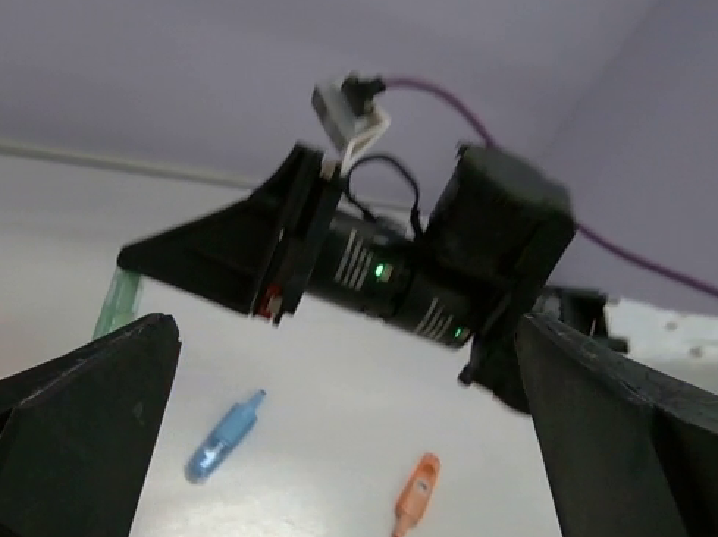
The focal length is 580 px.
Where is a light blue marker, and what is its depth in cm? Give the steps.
Pixel: (238, 421)
Endpoints: (190, 480), (264, 390)
Size in pixels = √((264 − 190)² + (480 − 390)²) = 117 px
True size ≈ 11.2 cm
Distance = focal length × true size / size in pixels = 580 × 11.2 / 117 = 55.5 cm
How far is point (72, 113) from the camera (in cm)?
69.3
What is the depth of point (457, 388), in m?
0.726
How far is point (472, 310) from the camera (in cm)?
33.1
